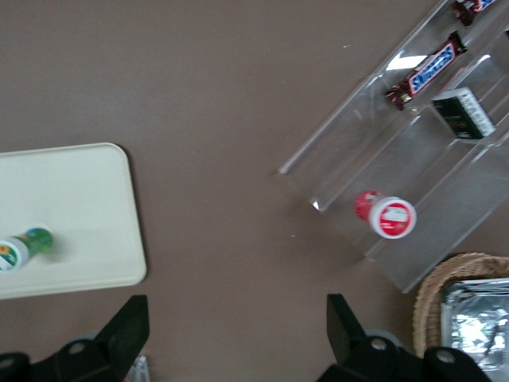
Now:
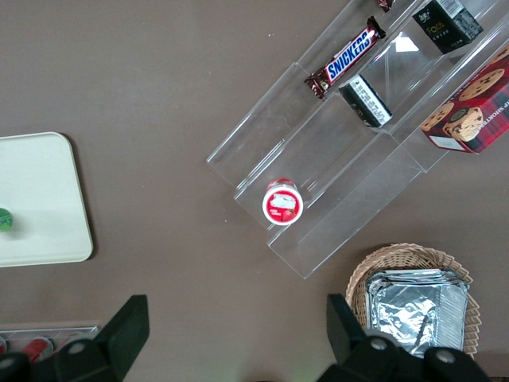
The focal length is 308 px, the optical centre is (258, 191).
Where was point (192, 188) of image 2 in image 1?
[258, 202]
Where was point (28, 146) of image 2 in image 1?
[76, 158]
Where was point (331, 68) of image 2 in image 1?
[415, 80]
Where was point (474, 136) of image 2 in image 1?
out of view
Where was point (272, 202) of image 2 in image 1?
[384, 215]
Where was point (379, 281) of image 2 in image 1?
[460, 292]
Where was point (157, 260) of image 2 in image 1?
[216, 280]
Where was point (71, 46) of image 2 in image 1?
[133, 51]
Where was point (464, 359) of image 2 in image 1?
on the gripper
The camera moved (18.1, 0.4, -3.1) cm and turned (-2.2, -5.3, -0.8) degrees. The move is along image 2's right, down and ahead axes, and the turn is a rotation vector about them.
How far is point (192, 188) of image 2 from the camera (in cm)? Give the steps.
In image 1: (258, 202)
Lens distortion: small
Without the rotation = (258, 202) rotated by (2.2, 5.3, 0.8) degrees = (286, 190)
Disparity in x = 286 − 192 = 94 px
Pixels from centre = 286 − 258 = 28 px
Depth = (focal length × move right − pixels from centre × move ahead) ÷ disparity = (308 × 18.1 − 28 × (-3.1)) ÷ 94 = (5574.8 − (-86.8)) ÷ 94 = 5661.6 ÷ 94 = 60.2 cm
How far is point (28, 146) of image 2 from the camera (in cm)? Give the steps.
In image 1: (76, 158)
Lens distortion: small
Without the rotation = (76, 158) rotated by (2.2, 5.3, 0.8) degrees = (112, 146)
Disparity in x = 112 − 28 = 84 px
Pixels from centre = 112 − 258 = -146 px
Depth = (focal length × move right − pixels from centre × move ahead) ÷ disparity = (308 × 18.1 − (-146) × (-3.1)) ÷ 84 = (5574.8 − 452.6) ÷ 84 = 5122.2 ÷ 84 = 61.0 cm
